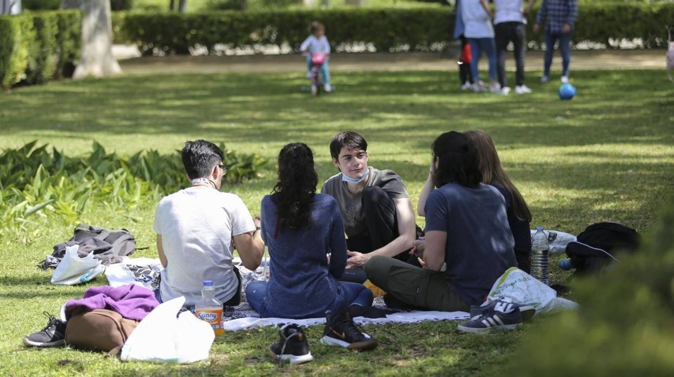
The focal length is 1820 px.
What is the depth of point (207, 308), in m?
9.461
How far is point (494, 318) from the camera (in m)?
9.086
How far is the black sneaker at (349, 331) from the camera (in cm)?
887.5
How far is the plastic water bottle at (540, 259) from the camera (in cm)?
1101.6
